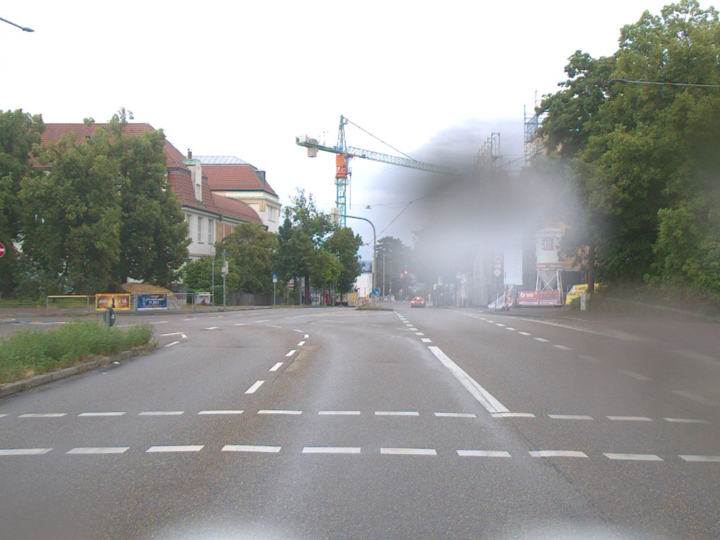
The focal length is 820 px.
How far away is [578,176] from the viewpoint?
39.7 metres

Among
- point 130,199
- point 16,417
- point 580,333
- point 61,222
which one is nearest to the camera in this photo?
point 16,417

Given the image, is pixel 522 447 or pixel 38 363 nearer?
pixel 522 447

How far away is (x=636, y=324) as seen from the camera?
31.8 m

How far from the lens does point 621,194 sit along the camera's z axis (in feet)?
123

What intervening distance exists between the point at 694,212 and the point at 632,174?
361 centimetres

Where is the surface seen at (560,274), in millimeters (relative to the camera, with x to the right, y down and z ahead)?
(17757, 375, 71790)

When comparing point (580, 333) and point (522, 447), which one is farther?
point (580, 333)

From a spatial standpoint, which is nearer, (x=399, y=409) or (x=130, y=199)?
(x=399, y=409)

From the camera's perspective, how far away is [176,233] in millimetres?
59965

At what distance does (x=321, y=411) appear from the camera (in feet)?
32.2

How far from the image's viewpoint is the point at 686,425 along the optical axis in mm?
9213

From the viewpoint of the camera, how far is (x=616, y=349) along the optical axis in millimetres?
19946

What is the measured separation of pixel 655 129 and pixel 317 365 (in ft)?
92.2

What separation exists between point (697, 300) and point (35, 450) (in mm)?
30662

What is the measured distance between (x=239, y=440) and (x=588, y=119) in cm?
3978

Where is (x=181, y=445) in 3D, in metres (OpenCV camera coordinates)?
(-1.65, 1.55, 7.65)

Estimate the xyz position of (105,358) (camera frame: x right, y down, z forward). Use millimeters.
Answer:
(-4845, 1608, 15832)

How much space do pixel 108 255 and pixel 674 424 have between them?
4683 cm

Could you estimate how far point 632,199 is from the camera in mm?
38435

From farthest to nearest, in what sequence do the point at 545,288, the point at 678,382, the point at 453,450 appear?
the point at 545,288
the point at 678,382
the point at 453,450

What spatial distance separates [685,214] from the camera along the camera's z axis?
34540 mm

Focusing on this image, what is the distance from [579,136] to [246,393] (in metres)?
40.0
